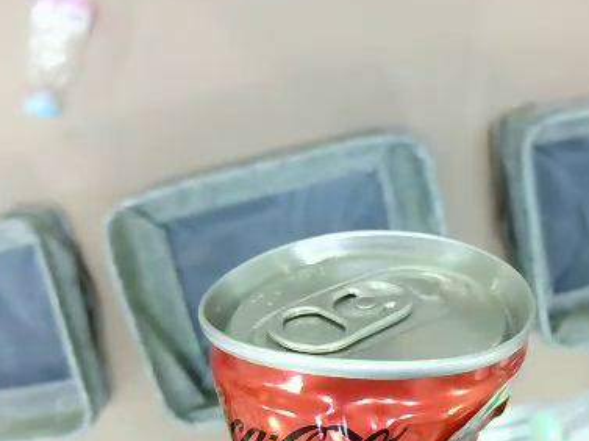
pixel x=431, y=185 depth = 18.4 in.
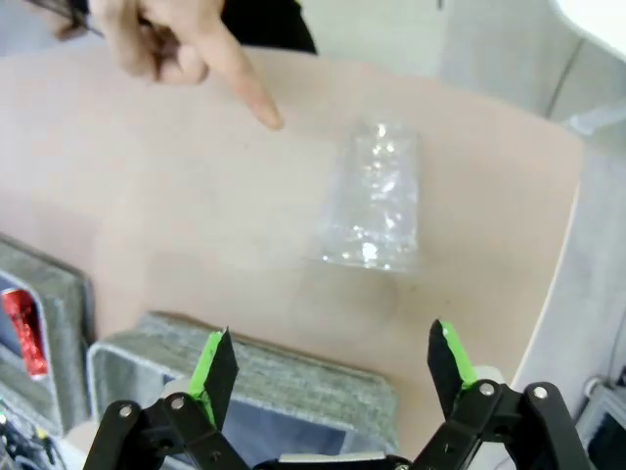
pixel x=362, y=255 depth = 12.0 in.
